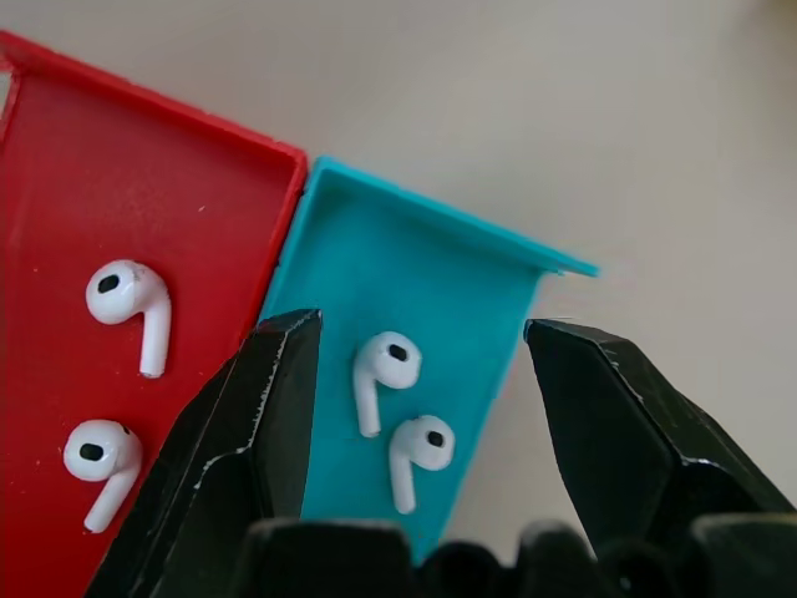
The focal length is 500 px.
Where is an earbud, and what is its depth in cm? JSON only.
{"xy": [122, 289], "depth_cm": 12.1}
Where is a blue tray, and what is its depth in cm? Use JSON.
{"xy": [380, 256], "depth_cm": 13.8}
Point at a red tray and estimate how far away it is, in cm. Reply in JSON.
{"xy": [117, 171], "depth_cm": 12.6}
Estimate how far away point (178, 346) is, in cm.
13.4
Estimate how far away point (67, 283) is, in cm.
12.8
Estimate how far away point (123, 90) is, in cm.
11.4
